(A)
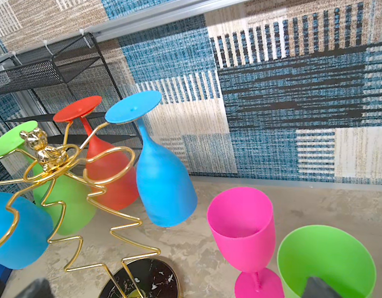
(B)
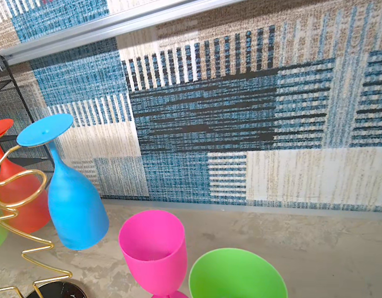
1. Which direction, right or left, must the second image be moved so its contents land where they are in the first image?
Right.
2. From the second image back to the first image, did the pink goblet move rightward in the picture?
Yes.
